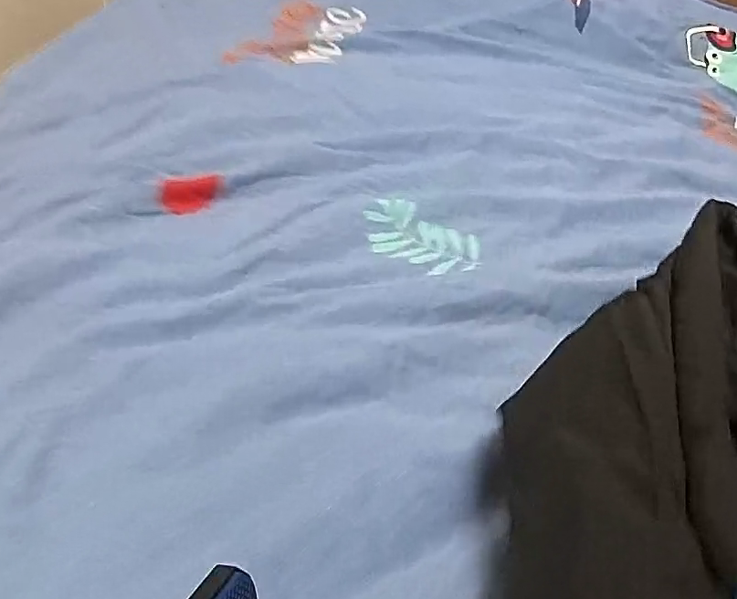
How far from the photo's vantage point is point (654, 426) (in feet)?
0.507

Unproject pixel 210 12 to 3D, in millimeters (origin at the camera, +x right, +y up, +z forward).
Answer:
(-226, 385, 664)

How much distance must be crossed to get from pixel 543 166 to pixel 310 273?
9.07 inches

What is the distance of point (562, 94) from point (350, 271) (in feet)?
1.234

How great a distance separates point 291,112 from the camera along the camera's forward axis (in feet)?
1.564

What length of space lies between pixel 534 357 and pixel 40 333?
283mm

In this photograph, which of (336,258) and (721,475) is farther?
(336,258)

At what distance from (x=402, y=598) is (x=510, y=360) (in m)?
0.142

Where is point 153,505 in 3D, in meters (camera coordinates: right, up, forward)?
(-0.096, -0.082, 0.220)

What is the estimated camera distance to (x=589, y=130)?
19.99 inches

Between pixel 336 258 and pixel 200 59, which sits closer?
pixel 336 258

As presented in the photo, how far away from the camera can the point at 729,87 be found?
0.685m

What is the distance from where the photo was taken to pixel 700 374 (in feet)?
0.527

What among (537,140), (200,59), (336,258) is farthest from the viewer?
(200,59)

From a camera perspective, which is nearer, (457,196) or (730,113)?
(457,196)

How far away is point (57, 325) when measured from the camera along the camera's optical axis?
294 millimetres

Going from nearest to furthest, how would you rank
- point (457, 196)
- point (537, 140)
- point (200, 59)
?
1. point (457, 196)
2. point (537, 140)
3. point (200, 59)

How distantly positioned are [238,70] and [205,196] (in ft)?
0.745

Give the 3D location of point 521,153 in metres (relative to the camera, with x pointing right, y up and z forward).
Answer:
(0.123, 0.127, 0.456)

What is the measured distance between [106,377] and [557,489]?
0.225 meters

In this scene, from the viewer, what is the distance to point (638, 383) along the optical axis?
165 millimetres

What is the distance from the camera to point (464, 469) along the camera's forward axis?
9.30 inches

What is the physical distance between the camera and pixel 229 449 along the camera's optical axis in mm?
241
